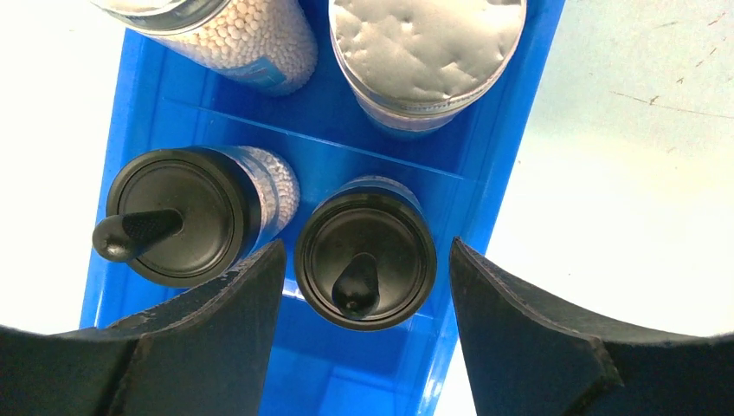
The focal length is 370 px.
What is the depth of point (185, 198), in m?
0.157
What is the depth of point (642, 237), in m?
0.267
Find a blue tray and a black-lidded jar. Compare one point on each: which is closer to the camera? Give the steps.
Blue tray: pixel (343, 372), depth ≈ 28.2 cm
Black-lidded jar: pixel (365, 249), depth ≈ 15.8 cm
Depths: 15.8 < 28.2
Answer: black-lidded jar
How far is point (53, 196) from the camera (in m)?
0.280
